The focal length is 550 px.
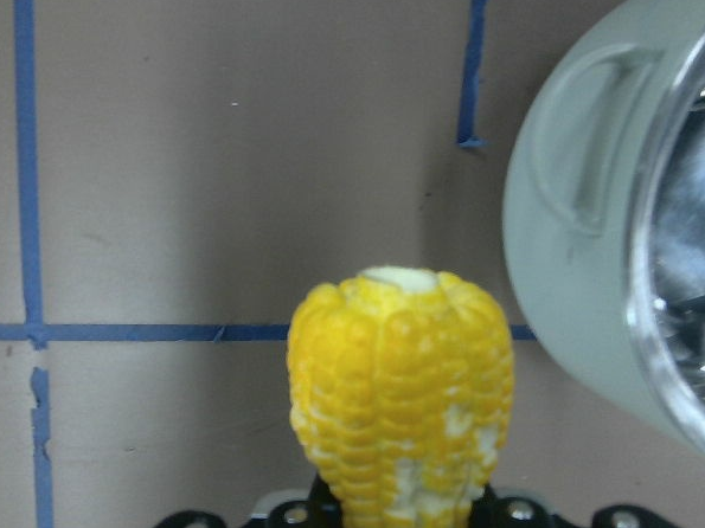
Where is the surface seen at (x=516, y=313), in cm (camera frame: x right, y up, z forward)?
(10.9, -3.3, 36.4)

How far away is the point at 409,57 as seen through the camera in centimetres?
32.5

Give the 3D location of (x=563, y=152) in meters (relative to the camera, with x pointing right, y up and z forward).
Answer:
(0.086, 0.046, 0.224)

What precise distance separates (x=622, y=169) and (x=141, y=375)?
285 mm

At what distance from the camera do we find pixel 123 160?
31.3 cm

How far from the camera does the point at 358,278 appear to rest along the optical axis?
0.128 metres

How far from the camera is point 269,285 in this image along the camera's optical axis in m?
0.337

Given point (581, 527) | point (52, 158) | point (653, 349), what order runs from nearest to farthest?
point (581, 527) < point (653, 349) < point (52, 158)

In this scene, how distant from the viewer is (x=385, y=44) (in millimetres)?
322

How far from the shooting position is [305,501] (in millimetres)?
119

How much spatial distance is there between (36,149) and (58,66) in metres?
0.047

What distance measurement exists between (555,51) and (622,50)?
0.138 meters

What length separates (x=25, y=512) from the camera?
341 millimetres

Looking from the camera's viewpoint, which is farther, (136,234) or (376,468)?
(136,234)

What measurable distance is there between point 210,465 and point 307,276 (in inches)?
5.46

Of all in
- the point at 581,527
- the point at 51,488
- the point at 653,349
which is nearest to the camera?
the point at 581,527

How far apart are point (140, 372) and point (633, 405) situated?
27.0 centimetres

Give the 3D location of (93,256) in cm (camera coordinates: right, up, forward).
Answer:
(-15.2, 0.4, 32.0)

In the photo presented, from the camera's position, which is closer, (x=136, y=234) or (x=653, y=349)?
(x=653, y=349)

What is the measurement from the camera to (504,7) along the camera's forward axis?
0.327 m

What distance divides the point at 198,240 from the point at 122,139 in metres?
0.071

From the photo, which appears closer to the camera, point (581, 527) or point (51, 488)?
point (581, 527)

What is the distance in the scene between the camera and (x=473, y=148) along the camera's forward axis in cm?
34.0
